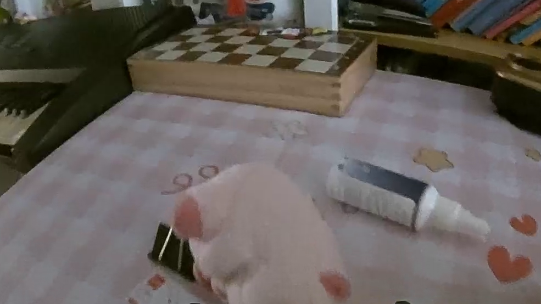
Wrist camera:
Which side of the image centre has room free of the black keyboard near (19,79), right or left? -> Right.
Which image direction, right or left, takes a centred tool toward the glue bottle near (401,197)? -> Right.
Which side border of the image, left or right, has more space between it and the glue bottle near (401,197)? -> Left.
